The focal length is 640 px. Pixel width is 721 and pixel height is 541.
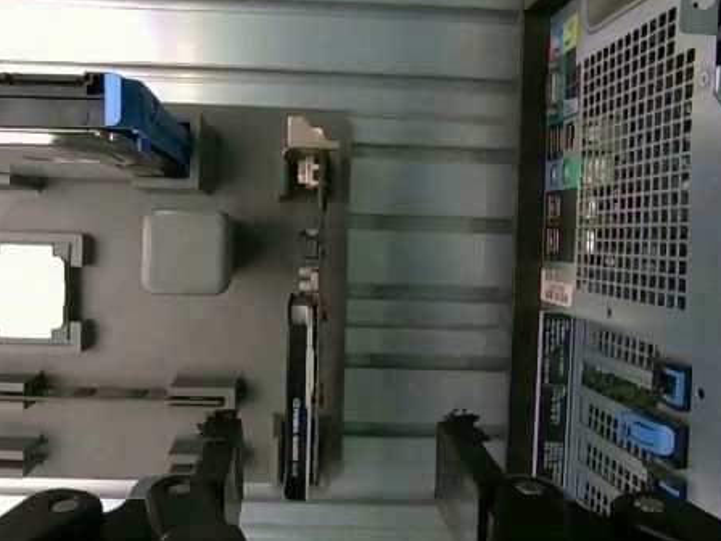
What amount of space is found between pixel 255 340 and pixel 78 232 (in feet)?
0.38

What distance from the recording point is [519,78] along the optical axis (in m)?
0.35

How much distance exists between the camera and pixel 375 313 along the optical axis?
0.36m

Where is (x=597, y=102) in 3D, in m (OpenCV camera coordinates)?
(0.109, -0.078, 0.299)

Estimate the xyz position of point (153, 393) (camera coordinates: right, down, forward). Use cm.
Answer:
(-11.2, 6.7, 33.6)

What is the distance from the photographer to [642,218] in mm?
259

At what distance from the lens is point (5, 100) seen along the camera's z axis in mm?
190

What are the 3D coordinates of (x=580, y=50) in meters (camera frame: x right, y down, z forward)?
(0.106, -0.106, 0.312)

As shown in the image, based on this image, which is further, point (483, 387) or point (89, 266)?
point (483, 387)

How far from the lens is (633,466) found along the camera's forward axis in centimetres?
29.6

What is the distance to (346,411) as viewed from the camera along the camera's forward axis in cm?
36.6

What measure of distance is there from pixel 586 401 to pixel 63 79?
293mm

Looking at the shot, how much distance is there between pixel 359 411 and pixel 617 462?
134 mm

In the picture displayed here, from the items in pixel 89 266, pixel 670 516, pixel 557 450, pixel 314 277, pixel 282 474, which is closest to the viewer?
pixel 670 516

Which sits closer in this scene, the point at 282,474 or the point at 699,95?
the point at 699,95

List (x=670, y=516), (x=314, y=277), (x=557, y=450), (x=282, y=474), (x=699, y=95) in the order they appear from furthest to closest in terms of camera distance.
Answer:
(x=557, y=450) → (x=282, y=474) → (x=314, y=277) → (x=699, y=95) → (x=670, y=516)

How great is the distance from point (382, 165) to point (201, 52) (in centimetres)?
12.0

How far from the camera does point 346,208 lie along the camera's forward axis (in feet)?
1.16

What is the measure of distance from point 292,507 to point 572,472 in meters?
0.16

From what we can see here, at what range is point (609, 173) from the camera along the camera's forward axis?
0.941 ft

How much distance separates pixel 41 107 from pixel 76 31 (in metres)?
0.18

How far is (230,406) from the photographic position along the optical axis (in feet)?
1.08
